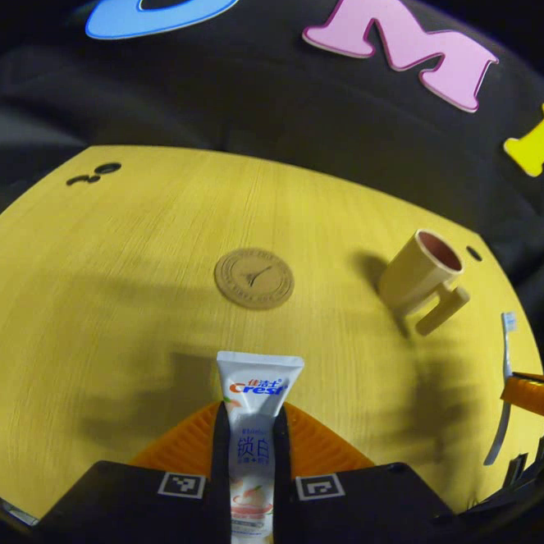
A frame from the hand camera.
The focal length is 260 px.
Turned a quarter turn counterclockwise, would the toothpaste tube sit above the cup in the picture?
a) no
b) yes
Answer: a
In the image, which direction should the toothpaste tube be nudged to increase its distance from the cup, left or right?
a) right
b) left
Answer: b
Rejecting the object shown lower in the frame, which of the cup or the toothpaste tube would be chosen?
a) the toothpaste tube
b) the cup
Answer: b
